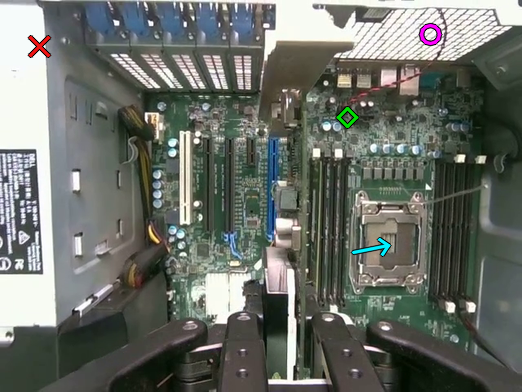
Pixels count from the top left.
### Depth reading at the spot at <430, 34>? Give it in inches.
Looking through the camera, the spot at <430, 34> is about 8.6 in away.

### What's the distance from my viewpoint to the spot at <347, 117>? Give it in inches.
The depth of the spot at <347, 117> is 12.1 in.

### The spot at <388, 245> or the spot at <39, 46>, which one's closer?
Of the spot at <39, 46> and the spot at <388, 245>, the shallower in depth is the spot at <39, 46>.

